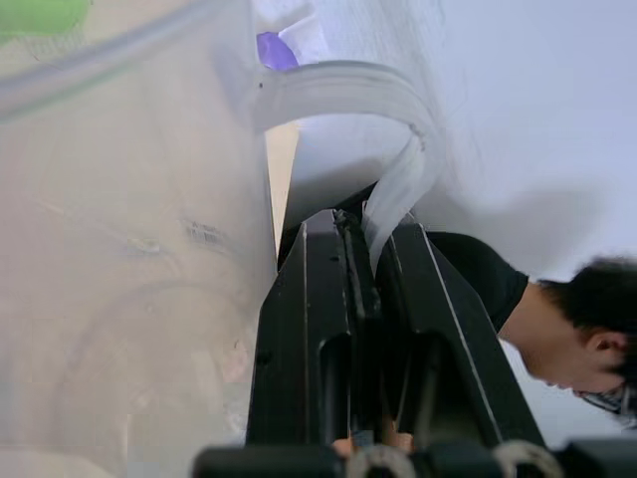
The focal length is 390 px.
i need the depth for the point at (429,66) 65.5 cm or so.
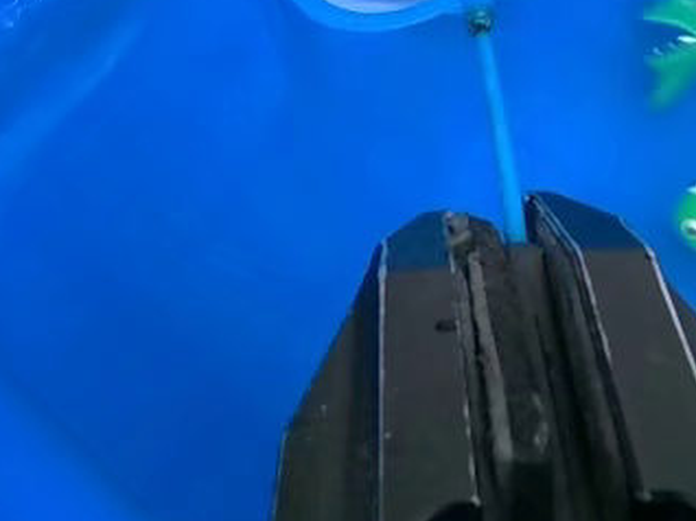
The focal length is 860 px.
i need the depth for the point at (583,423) 6.3 cm or so.
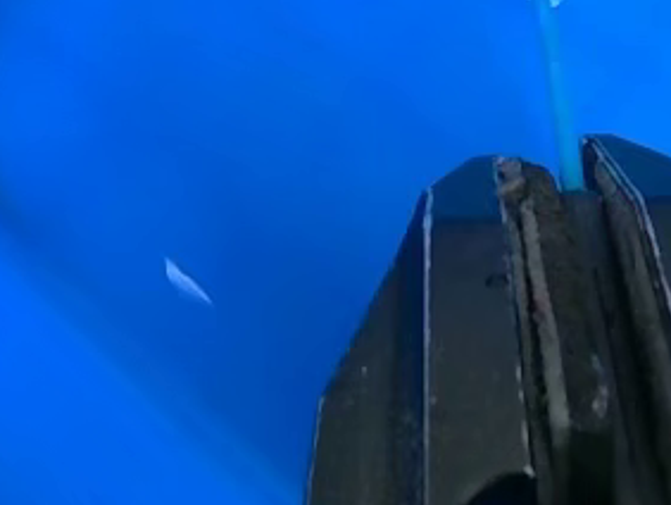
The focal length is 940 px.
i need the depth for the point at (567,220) 7.6 cm or so.
